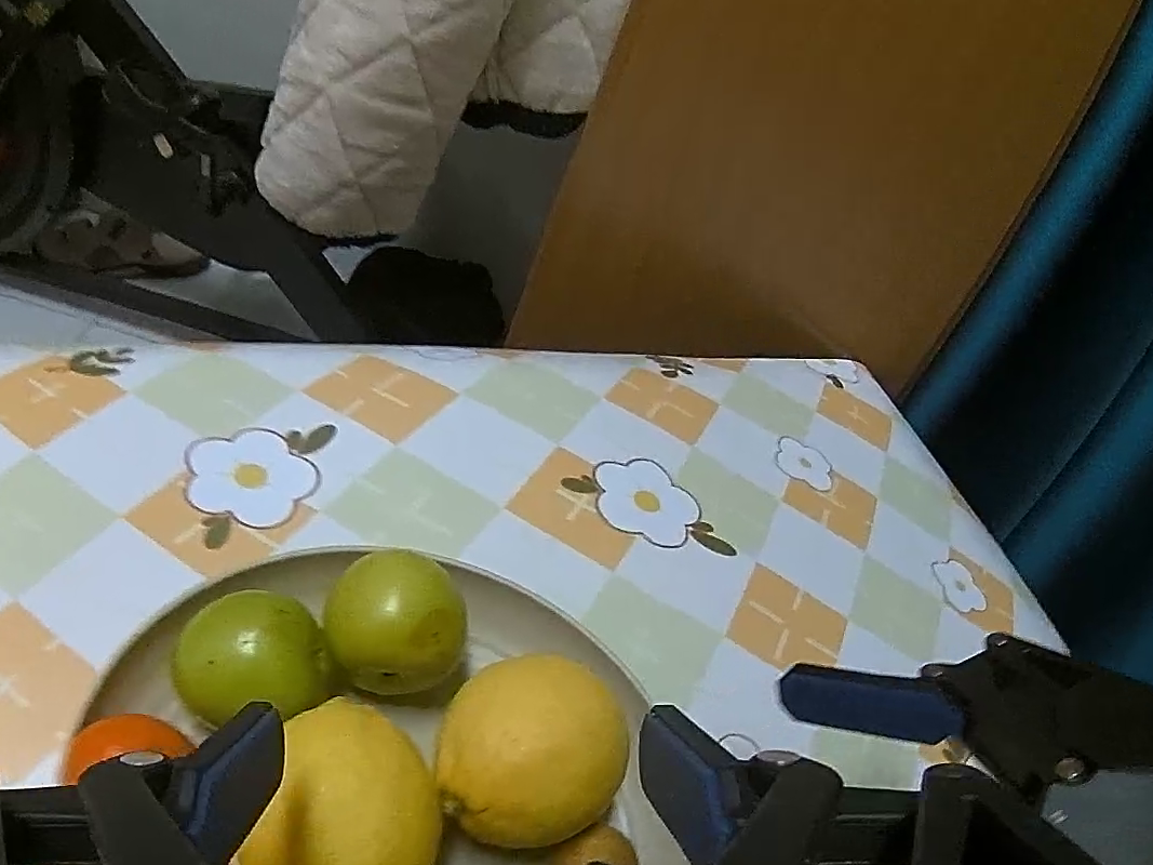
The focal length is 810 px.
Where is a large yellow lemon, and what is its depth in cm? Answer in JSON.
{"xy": [532, 750], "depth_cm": 21.1}
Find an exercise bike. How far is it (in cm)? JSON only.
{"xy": [10, 82], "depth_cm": 81.2}
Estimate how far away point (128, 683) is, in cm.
23.0
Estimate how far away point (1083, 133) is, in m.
0.38
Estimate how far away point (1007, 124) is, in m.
0.40
